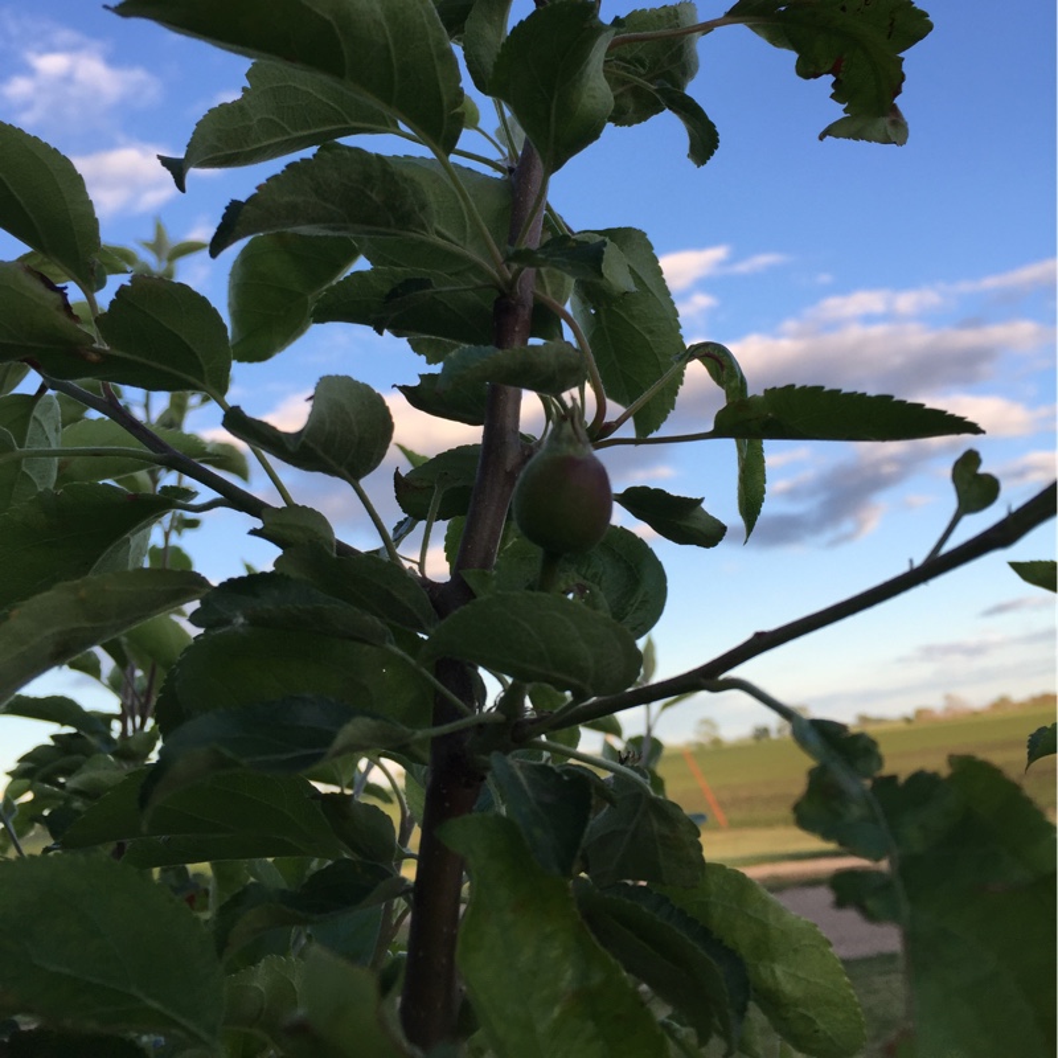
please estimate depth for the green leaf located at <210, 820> 47.5 cm
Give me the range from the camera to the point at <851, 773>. 39.5 cm
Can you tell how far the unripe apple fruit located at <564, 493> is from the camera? 42.3 cm
